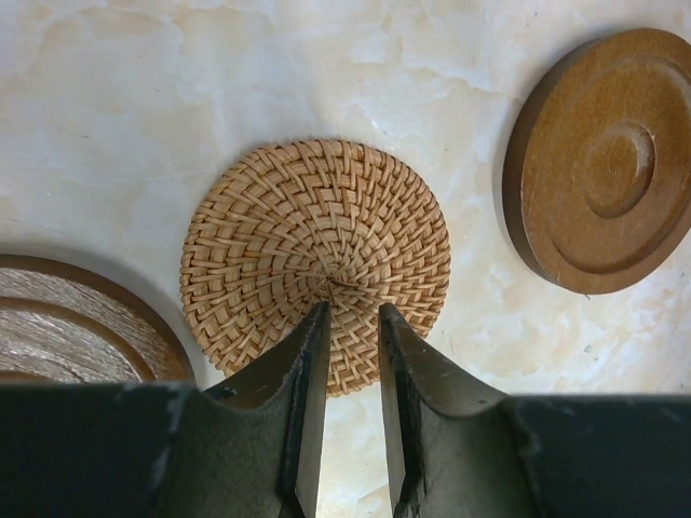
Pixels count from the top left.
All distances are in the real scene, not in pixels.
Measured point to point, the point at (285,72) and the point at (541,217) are 4 inches apart.
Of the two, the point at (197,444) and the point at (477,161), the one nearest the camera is the point at (197,444).
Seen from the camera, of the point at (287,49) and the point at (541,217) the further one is the point at (541,217).
